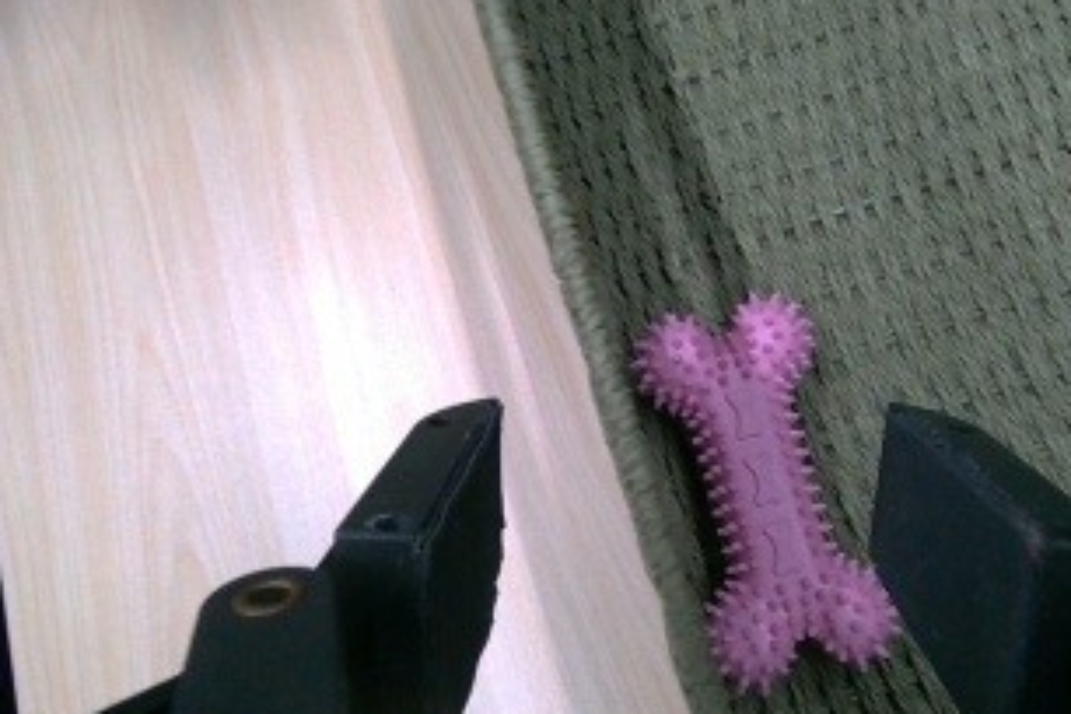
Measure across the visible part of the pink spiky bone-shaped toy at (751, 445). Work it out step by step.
True size ≈ 9.3 cm
Opposite edges: (721, 338), (806, 634)
Size in the image = √((806 − 721)² + (634 − 338)²) = 308 px
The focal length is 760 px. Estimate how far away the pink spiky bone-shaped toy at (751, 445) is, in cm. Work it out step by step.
Depth = focal length × true size ÷ size in the image = 760 × 9.3 ÷ 308 = 22.9 cm
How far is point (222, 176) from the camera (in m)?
0.31
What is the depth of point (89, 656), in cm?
27.0
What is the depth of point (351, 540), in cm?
7.1
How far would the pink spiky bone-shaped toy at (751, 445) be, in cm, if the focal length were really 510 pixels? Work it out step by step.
Depth = focal length × true size ÷ size in the image = 510 × 9.3 ÷ 308 = 15.4 cm
